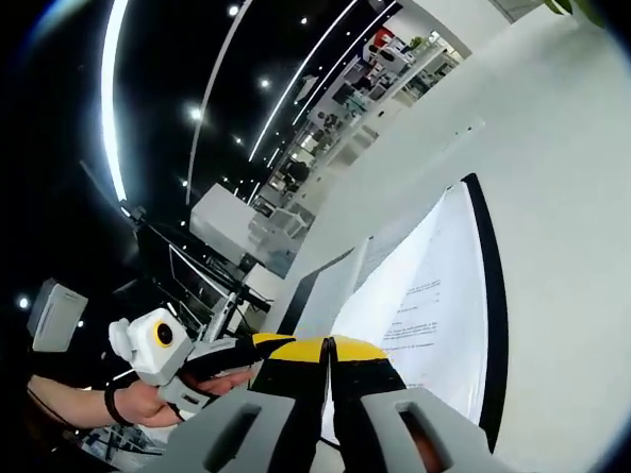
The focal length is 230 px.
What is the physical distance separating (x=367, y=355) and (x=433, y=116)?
2.010ft

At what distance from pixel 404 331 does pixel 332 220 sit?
0.552 meters

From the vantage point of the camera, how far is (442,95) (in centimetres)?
51.1

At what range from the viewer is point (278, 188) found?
5.014 m

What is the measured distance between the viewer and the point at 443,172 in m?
0.299

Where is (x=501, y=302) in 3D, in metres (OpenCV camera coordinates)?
(0.137, 0.048, 0.119)

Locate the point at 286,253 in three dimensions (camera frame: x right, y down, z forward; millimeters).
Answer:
(-534, 315, 4153)

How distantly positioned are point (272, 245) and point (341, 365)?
13.510 ft

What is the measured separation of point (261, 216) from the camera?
404.8 cm

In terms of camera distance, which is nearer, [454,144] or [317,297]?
[454,144]

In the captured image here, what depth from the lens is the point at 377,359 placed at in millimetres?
81

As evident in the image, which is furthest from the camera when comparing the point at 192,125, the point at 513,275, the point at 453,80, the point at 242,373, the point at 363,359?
the point at 192,125

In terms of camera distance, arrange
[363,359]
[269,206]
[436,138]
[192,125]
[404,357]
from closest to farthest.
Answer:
[363,359] → [404,357] → [436,138] → [192,125] → [269,206]

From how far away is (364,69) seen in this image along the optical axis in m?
3.807

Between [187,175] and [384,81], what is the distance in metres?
4.215

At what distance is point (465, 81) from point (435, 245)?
1.830 feet

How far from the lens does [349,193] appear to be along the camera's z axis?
73.4cm

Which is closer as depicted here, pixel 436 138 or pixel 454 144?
pixel 454 144

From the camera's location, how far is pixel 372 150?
0.850 metres

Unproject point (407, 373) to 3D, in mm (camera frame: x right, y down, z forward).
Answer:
(72, 109, 144)

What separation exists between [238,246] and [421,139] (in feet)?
14.127

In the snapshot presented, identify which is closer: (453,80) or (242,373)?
(242,373)

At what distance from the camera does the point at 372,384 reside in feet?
0.208
